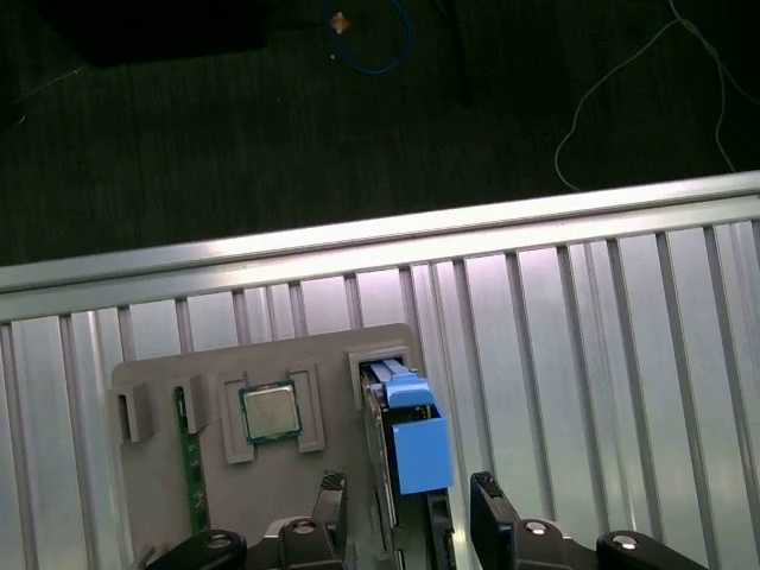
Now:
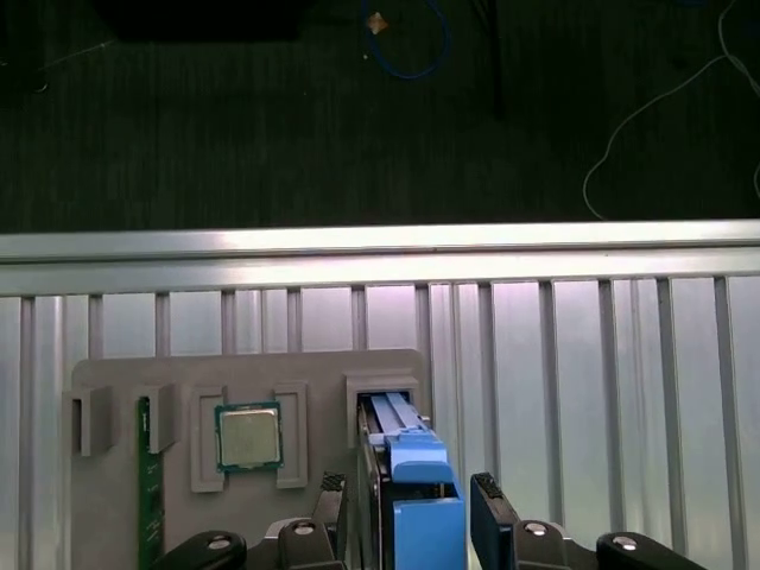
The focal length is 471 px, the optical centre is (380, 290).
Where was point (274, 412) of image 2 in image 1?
[290, 389]
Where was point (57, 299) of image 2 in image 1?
[90, 314]
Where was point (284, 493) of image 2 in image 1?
[306, 456]
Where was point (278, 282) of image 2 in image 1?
[279, 278]
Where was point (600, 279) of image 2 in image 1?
[557, 246]
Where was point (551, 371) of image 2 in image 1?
[523, 329]
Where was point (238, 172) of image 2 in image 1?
[221, 181]
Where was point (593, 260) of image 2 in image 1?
[550, 230]
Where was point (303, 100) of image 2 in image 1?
[277, 105]
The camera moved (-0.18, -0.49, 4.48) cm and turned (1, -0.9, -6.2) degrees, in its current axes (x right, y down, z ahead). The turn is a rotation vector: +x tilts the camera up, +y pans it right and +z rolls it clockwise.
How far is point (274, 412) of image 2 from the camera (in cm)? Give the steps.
In image 1: (290, 389)
Lens distortion: small
Without the rotation = (290, 389) rotated by (-1, 0.9, 6.2) degrees = (287, 387)
Shift in y = 387 − 412 = -25 px
Pixels from centre = 387 − 290 = 97 px
Depth = (focal length × move down − pixels from centre × move ahead) / shift = (471 × (-0.49) − 97 × 4.48) / (-25) = (-230.79 − 434.56) / (-25) = -665.35 / (-25) = 26.6 cm
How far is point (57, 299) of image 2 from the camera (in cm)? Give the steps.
In image 1: (90, 314)
Lens distortion: small
Without the rotation = (90, 314) rotated by (-1, 0.9, 6.2) degrees = (99, 291)
Shift in x = 99 − 57 = 42 px
Pixels from centre = 99 − 380 = -281 px
Depth = (focal length × move right − pixels from centre × move ahead) / shift = (471 × (-0.18) − (-281) × 4.48) / 42 = (-84.78 − (-1258.88)) / 42 = 1174.1 / 42 = 28.0 cm
